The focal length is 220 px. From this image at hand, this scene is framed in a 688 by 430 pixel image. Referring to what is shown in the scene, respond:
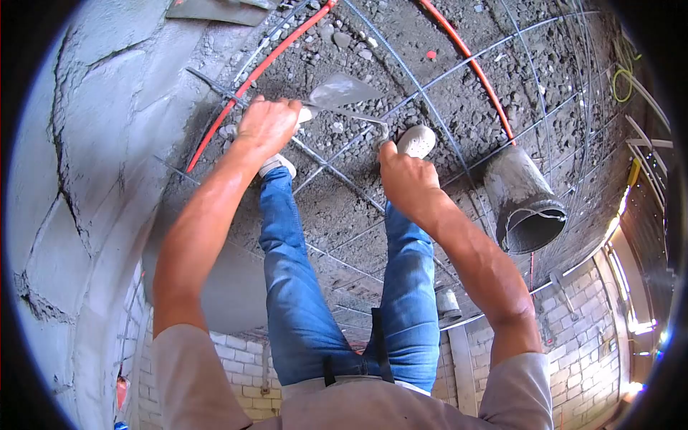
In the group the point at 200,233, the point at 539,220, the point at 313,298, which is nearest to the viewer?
the point at 200,233

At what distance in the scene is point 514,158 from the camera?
643 millimetres

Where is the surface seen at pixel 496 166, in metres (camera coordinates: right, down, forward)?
(0.597, -0.210, 0.701)

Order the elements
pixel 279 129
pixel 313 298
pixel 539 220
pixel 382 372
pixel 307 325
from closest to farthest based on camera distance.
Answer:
1. pixel 279 129
2. pixel 382 372
3. pixel 307 325
4. pixel 313 298
5. pixel 539 220

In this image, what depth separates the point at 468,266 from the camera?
0.848ft

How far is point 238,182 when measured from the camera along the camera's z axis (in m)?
0.27

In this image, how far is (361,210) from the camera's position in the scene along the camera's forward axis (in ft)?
3.35

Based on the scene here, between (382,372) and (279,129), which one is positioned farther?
(382,372)

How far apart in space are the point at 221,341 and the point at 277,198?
3364 millimetres

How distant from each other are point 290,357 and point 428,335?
317 millimetres

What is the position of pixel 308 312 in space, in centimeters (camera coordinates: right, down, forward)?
(-8.6, 21.8, 48.2)

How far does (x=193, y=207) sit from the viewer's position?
22.6 cm

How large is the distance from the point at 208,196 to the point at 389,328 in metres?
0.44

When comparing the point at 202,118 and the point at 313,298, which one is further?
the point at 202,118

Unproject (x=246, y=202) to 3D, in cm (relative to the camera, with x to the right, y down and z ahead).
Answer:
(-42.1, -7.4, 87.2)

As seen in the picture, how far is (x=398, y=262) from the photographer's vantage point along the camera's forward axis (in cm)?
54.4

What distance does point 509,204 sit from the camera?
597 millimetres

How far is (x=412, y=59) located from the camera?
0.51 metres

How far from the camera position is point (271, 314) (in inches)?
19.40

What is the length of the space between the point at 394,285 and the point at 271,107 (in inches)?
18.41

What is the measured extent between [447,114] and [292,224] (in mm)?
640

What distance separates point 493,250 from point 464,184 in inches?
31.75

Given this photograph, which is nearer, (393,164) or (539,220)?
(393,164)
